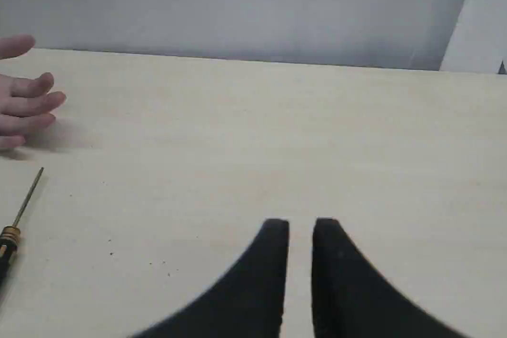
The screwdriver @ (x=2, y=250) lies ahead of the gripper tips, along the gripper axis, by 156 millimetres.
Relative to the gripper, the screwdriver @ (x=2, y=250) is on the left.
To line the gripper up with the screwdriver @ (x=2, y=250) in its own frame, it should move 213 millimetres left and 107 millimetres down.
